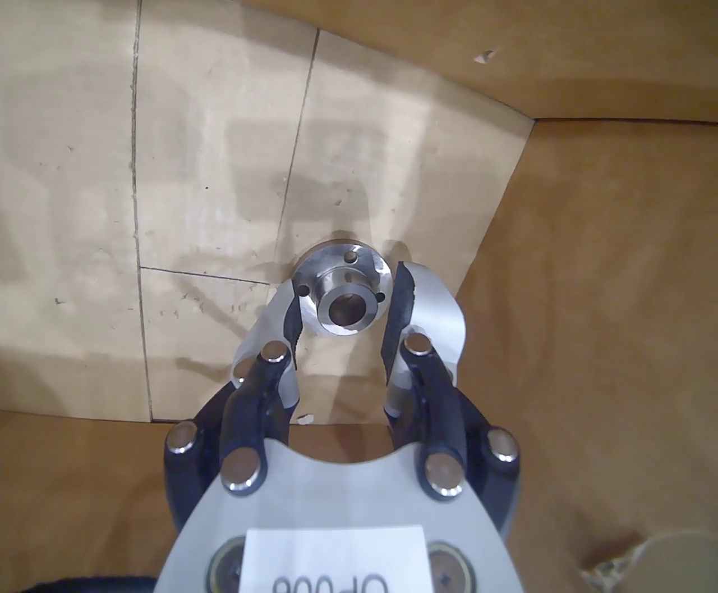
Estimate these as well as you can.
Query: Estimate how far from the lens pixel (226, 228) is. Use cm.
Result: That's 14.2cm.
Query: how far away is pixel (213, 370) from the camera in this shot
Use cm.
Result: 17.5cm.
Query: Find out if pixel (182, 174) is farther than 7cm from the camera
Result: Yes
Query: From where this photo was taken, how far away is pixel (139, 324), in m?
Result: It's about 0.152m away.
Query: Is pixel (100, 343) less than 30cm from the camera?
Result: Yes
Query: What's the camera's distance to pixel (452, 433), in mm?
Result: Roughly 66mm from the viewpoint.
